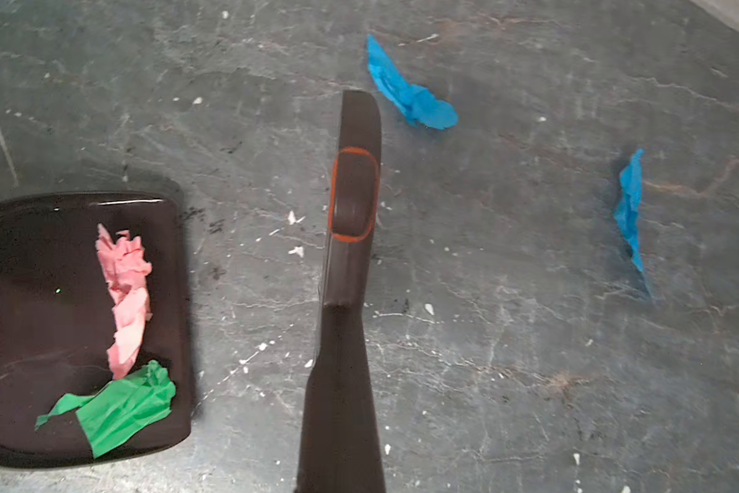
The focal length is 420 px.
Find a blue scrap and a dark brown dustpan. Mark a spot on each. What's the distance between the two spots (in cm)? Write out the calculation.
Blue scrap: at (423, 110), depth ≈ 33.1 cm
Dark brown dustpan: at (13, 271), depth ≈ 29.2 cm
Offset across the image ≈ 31.7 cm
Depth offset = 33.1 - 29.2 = 3.9 cm
Total distance = √(offset across the image² + depth offset²) = √(31.7² + 3.9²) = 31.9 cm
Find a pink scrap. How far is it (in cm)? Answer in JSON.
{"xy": [120, 255], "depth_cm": 29.9}
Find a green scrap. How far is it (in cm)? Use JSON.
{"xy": [129, 406], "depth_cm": 28.9}
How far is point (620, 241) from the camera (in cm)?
34.6
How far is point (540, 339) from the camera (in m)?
0.334
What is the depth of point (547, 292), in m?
0.337
